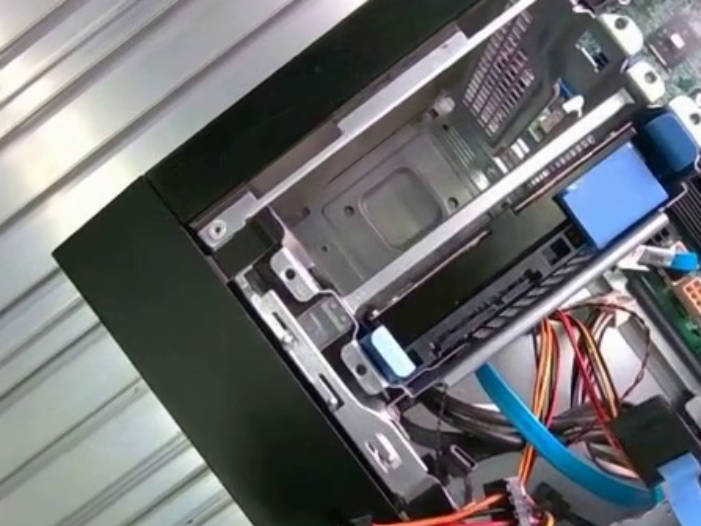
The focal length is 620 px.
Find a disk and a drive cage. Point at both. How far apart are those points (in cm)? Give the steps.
Disk: pixel (516, 306), depth ≈ 20.1 cm
Drive cage: pixel (391, 204), depth ≈ 34.6 cm
Difference across the image ≈ 6.6 cm
Depth difference = 34.6 - 20.1 = 14.5 cm
Straight-line distance = sqrt(difference across the image^2 + depth difference^2) = sqrt(6.6^2 + 14.5^2) = 15.9 cm
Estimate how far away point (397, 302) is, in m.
0.195
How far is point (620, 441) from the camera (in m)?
0.139
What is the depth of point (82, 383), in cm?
36.1
